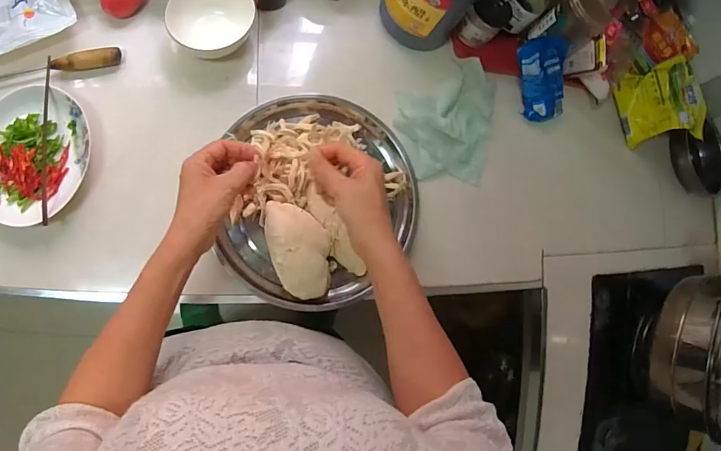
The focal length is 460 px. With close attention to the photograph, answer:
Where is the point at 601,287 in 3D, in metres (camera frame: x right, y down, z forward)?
(0.440, 0.111, 0.733)

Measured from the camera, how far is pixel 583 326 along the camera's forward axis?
71.4 cm

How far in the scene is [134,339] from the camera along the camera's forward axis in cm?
35.6

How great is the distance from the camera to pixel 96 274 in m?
0.525

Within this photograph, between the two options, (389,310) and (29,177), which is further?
(29,177)

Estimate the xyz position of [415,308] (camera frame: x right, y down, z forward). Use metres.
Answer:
(0.055, 0.079, 0.434)

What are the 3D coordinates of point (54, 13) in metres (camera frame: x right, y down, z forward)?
(-0.444, -0.320, 0.508)

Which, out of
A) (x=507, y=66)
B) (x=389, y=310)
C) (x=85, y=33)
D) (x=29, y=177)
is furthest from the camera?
(x=507, y=66)

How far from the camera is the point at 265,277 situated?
586mm

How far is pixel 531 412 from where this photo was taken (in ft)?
2.261

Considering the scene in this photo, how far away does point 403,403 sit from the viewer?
43.0 cm

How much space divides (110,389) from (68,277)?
0.262m

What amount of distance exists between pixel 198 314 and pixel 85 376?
999mm

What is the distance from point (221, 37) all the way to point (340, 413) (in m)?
0.499

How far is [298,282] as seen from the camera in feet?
1.848

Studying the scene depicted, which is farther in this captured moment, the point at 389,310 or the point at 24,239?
the point at 24,239

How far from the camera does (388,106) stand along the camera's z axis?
659mm

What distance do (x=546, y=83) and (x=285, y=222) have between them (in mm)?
494

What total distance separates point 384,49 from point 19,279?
644 millimetres

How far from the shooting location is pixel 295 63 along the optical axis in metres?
0.634

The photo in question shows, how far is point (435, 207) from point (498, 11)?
12.95 inches

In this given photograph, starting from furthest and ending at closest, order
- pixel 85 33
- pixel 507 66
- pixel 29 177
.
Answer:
pixel 507 66
pixel 85 33
pixel 29 177

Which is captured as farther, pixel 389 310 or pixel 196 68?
pixel 196 68
